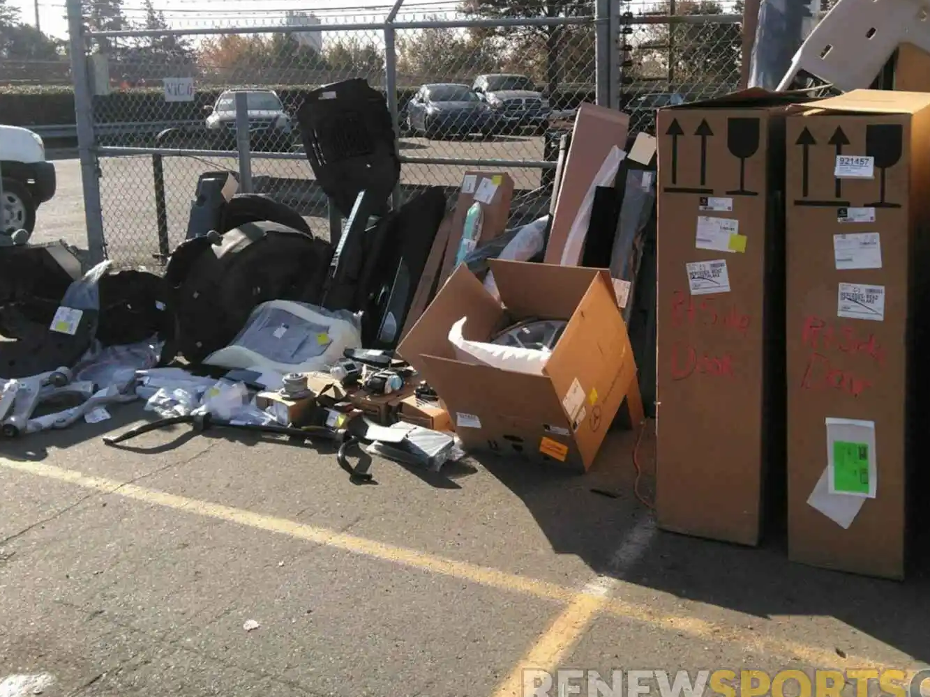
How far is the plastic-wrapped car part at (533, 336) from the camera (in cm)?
446.9
